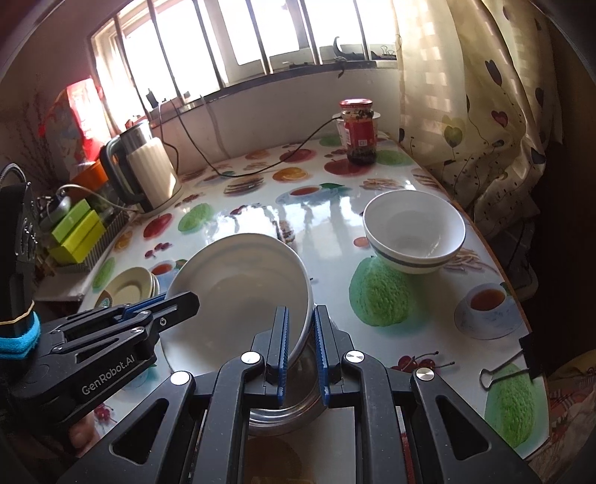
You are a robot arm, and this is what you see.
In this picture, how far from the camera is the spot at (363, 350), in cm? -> 19.4 cm from the camera.
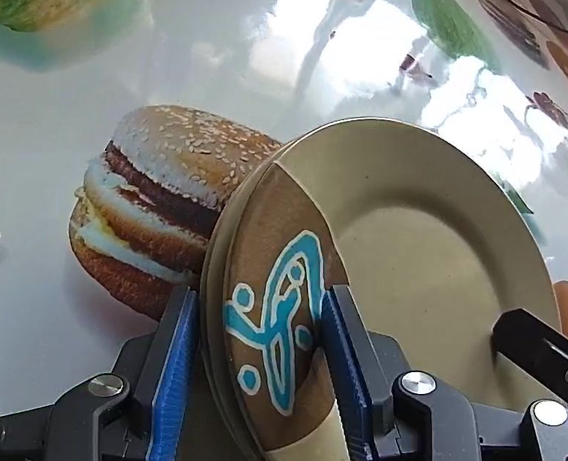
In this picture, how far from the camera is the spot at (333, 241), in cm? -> 14.6 cm from the camera.
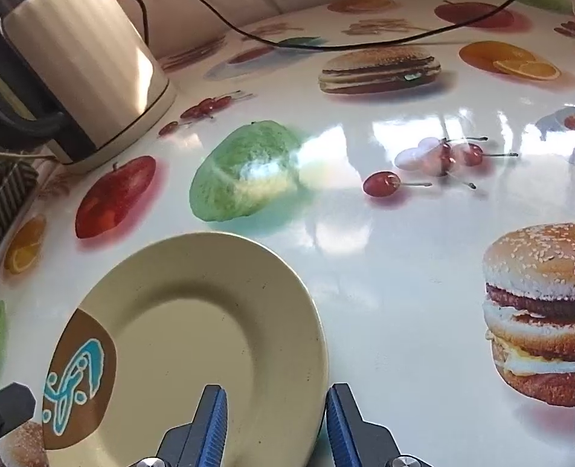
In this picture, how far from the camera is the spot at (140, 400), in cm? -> 14.6 cm from the camera.
